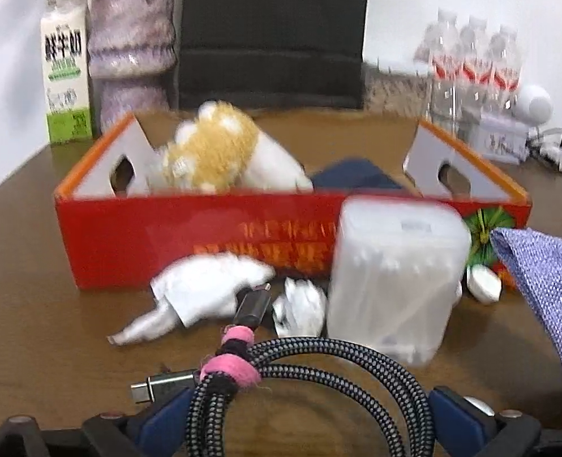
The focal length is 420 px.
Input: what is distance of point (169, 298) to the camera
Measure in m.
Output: Around 0.225 meters.
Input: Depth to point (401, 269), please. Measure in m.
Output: That's 0.193 meters.
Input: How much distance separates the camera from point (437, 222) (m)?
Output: The camera is 0.202 meters from point (437, 222).
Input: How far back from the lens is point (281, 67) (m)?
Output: The camera is 0.567 meters from point (281, 67).
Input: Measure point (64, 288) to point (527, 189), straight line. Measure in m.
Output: They're about 0.546 meters apart.
